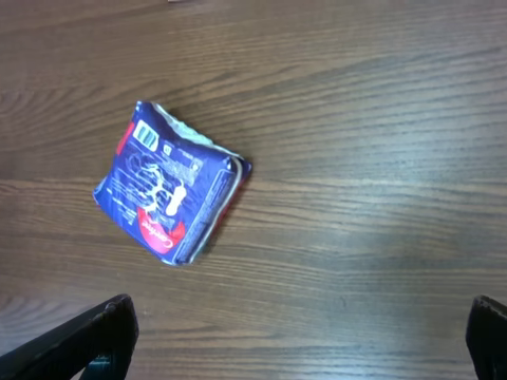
Viewing the camera frame correctly, on which side of the gripper is the purple pack, left or right?
left

Scanning the camera image from right to left, does the purple pack show up earlier than the gripper?
no

If an object at the centre and the barcode were listed from right to left, would the barcode be listed before or after the centre object?
after

If you pull the barcode toward the centre of the photo, on which side of it are you, right or left?
right

